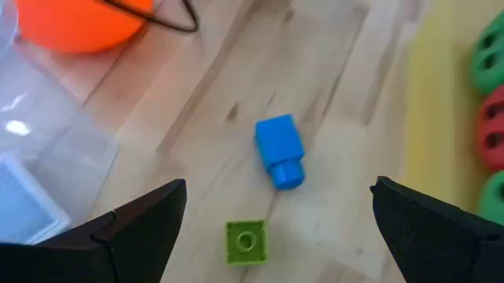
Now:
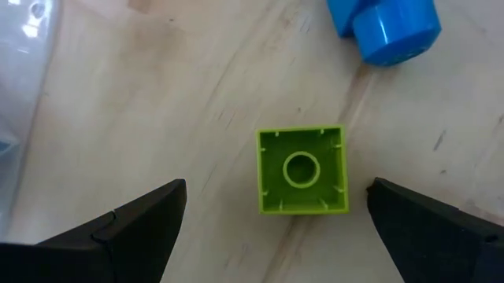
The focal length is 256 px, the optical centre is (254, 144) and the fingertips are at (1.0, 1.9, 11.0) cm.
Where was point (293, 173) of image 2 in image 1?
[242, 243]
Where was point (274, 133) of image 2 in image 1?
[232, 223]
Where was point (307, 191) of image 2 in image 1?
[249, 252]
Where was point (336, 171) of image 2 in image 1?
[262, 242]
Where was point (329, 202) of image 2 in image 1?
[260, 256]
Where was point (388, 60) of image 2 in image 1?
[288, 186]
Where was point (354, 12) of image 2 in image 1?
[271, 165]
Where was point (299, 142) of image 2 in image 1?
[246, 227]
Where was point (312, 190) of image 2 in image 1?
[251, 252]
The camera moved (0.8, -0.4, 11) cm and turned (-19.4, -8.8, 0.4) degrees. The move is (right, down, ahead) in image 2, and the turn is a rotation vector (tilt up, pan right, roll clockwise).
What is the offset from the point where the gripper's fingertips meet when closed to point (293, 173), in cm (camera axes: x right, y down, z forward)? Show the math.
Same point in image 1: (242, 243)
Lens distortion: small
Corrected for the turn = (242, 243) rotated by (19.4, 8.8, -0.4) degrees = (282, 152)
Shift in y = 152 - 173 = -21 px
Pixels from centre = 152 - 144 = 8 px
Depth = (focal length * move down - pixels from centre * move ahead) / shift = (256 * (-0.4) - 8 * 11) / (-21) = (-102.4 - 88) / (-21) = -190.4 / (-21) = 9.1 cm
Right of the camera = (x - centre x) * depth / focal length = (293 - 254) * 9.1 / 256 = 1.4 cm
Down from the camera = (y - centre y) * depth / focal length = (173 - 144) * 9.1 / 256 = 1.0 cm
Offset = (right, down, depth) - fingertips = (1.4, 1.0, 9.1) - (1.0, 1.9, 11.0) = (0.4, -0.9, -1.9) cm
If I closed now, would that point be between the fingertips? maybe
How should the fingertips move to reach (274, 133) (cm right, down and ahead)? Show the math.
Same point in image 1: (232, 223)
Lens distortion: small
Corrected for the turn = (232, 223) rotated by (19.4, 8.8, -0.4) degrees = (272, 134)
Shift in x = 272 - 274 = -2 px, too small to triangulate
Depth ~ 9.3 cm
Right of the camera = (x - centre x) * depth / focal length = (274 - 254) * 9.3 / 256 = 0.7 cm
Down from the camera = (y - centre y) * depth / focal length = (133 - 144) * 9.3 / 256 = -0.4 cm
Offset = (right, down, depth) - fingertips = (0.7, -0.4, 9.3) - (1.0, 1.9, 11.0) = (-0.3, -2.3, -1.7) cm
If I closed now, would that point be between the fingertips? no
